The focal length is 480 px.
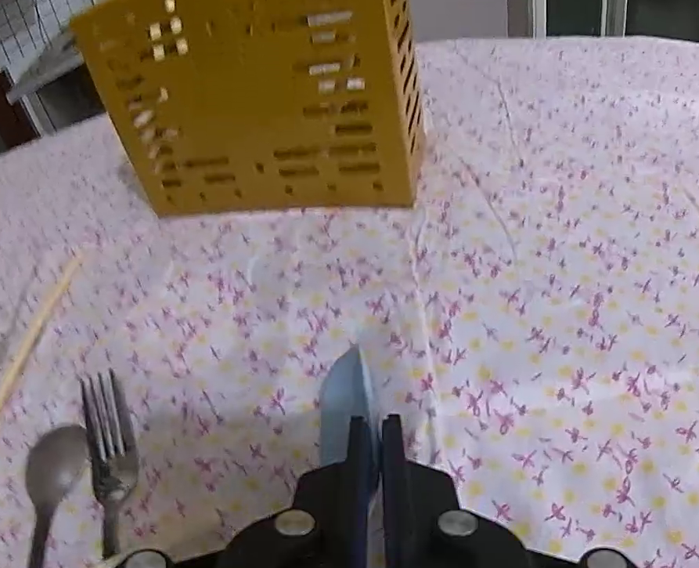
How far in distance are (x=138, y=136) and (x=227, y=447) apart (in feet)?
0.545

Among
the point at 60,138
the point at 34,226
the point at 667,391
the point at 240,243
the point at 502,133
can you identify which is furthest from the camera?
the point at 60,138

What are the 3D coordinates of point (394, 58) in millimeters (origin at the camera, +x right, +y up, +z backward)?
(18, 93, -182)

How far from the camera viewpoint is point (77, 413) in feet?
0.590

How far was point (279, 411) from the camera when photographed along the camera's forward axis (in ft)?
0.538

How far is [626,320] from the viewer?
6.22 inches

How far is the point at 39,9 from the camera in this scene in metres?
1.022

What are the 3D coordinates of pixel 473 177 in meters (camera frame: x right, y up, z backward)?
(0.062, 0.054, -0.233)

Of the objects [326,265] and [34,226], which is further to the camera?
[34,226]

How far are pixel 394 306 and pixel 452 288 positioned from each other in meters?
0.024

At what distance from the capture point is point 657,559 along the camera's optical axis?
10.2 centimetres

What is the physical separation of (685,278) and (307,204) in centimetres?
18.1

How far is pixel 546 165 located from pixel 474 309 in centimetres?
10.4

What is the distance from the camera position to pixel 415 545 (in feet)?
0.247

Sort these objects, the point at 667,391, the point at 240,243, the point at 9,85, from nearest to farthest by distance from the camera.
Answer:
the point at 667,391, the point at 240,243, the point at 9,85

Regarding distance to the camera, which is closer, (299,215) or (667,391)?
(667,391)

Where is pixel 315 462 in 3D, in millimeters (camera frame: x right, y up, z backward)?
(-11, -57, -148)

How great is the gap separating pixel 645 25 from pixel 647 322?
1.377 metres

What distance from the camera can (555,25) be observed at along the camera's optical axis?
110.7 centimetres

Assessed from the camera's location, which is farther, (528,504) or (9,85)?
(9,85)

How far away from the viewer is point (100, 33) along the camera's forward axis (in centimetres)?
18.4

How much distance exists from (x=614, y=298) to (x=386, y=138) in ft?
0.383

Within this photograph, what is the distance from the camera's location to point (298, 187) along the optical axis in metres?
0.234
